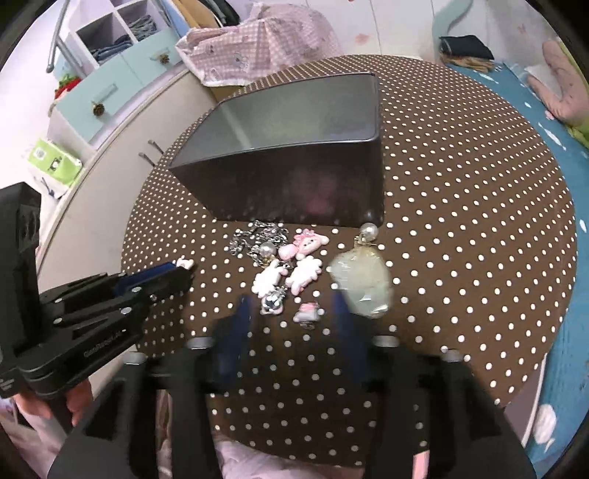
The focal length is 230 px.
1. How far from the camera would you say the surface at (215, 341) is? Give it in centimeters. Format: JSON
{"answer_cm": 8.0}
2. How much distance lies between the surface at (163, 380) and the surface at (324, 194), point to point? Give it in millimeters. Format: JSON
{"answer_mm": 122}
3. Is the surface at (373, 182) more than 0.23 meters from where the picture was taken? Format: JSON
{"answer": false}
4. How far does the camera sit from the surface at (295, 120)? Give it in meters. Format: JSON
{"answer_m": 0.118}
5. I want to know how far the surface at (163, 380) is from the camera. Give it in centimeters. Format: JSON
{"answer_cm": 6.3}
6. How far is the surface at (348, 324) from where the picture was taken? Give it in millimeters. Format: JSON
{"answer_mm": 93}
